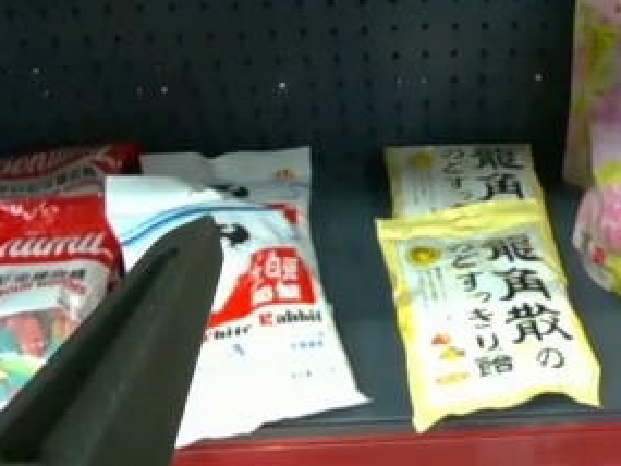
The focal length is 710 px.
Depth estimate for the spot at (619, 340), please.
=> About 46.3 cm.
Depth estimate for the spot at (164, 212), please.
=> About 49.7 cm.
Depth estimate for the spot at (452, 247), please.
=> About 51.2 cm.
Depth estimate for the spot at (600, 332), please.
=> About 47.0 cm.
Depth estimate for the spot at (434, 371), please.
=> About 43.7 cm.
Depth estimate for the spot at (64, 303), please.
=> About 50.1 cm.
